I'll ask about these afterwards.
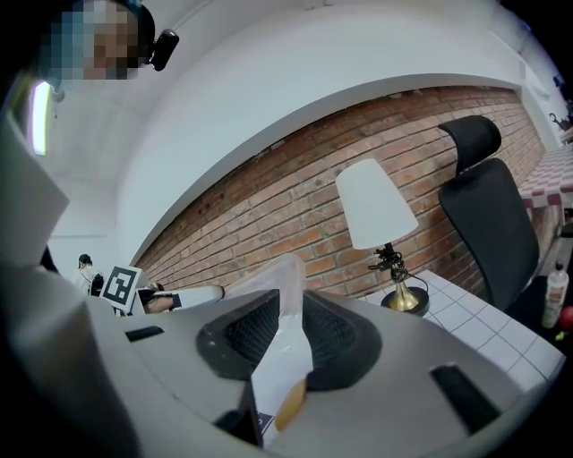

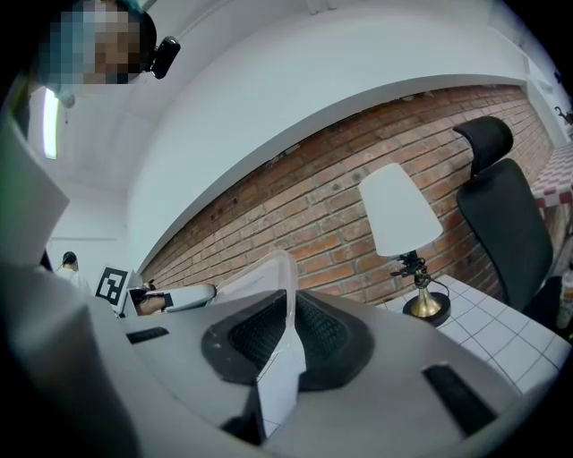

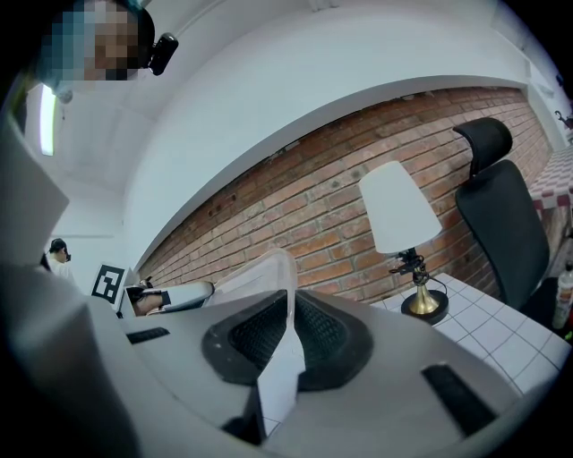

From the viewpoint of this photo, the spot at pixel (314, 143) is 51 cm away.
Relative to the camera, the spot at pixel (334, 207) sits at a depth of 48 cm.
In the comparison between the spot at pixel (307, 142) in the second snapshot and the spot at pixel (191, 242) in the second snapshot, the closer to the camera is the spot at pixel (307, 142) in the second snapshot.
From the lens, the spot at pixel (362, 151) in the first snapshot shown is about 44 cm away.
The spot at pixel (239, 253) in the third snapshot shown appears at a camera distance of 63 cm.
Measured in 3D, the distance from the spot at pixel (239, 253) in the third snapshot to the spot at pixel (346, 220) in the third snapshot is 50 cm.
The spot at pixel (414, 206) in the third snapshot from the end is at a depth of 39 cm.
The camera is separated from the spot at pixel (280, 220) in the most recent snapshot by 55 cm.
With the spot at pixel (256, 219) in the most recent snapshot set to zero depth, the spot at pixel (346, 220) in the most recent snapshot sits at -13 cm.
